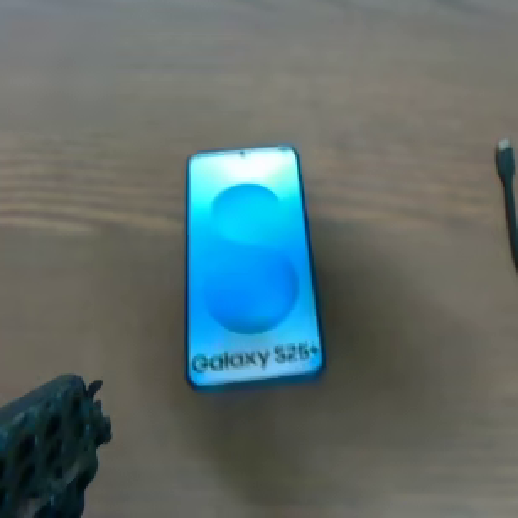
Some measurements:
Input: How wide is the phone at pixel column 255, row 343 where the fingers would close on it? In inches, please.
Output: Roughly 2.9 inches.
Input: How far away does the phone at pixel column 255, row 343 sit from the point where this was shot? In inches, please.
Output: Roughly 11.8 inches.
